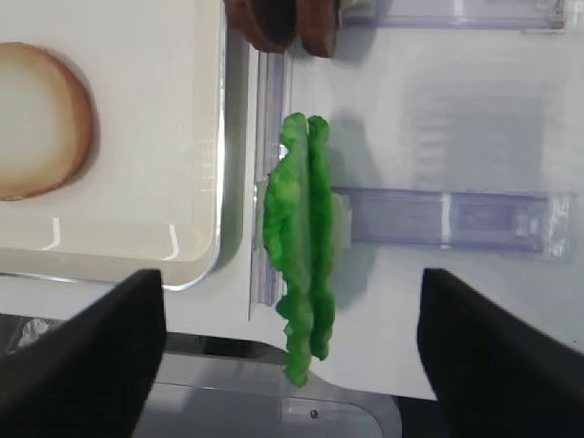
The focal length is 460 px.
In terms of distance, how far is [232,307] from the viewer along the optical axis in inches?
11.87

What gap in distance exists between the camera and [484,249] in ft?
0.90

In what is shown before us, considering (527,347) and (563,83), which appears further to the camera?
(563,83)

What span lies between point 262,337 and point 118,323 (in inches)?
8.54

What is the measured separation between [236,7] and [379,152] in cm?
12.1

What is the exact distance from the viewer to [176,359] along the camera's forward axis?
58.5 cm

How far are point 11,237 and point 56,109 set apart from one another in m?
0.10

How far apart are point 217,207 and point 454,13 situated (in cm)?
17.3

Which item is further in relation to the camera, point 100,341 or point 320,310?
point 320,310

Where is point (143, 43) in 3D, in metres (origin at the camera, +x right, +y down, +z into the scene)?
(-0.090, -0.107, 0.279)

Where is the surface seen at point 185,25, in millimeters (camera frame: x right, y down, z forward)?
(-63, -116, 274)

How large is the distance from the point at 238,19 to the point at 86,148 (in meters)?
0.14

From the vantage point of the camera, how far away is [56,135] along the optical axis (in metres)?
0.28

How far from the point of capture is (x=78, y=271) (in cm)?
29.0

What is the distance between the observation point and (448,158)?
0.27m

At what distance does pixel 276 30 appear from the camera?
8.46 inches

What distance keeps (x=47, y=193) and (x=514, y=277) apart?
29.5 cm

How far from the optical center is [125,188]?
0.30 m

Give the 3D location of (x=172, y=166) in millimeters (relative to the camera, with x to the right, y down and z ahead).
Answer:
(-75, -33, 289)

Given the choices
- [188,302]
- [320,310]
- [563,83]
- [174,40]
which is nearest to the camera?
[320,310]

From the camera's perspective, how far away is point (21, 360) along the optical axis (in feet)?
0.25

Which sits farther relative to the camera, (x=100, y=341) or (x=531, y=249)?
(x=531, y=249)

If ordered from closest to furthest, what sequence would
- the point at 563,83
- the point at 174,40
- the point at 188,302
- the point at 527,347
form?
the point at 527,347, the point at 563,83, the point at 174,40, the point at 188,302
